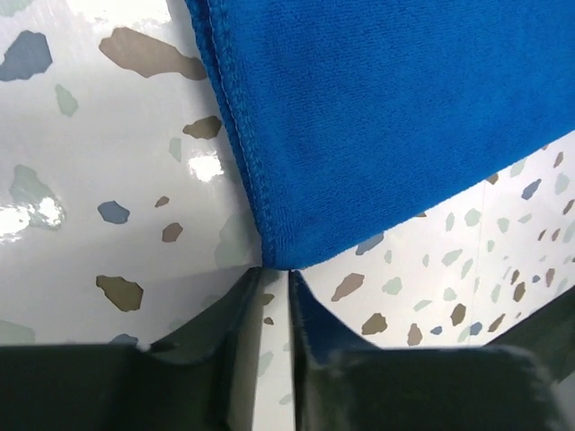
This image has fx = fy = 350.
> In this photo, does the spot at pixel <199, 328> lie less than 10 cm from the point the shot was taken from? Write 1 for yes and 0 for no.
1
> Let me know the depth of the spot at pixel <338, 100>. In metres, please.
Somewhere near 0.125 m.
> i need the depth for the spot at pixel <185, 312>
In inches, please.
Looks like 5.6 in.
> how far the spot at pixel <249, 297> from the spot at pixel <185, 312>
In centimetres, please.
Approximately 4.8 cm.
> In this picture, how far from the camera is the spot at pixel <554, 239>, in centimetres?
27.0 cm, roughly.
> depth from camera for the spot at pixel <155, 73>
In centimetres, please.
I'd say 11.0 cm.
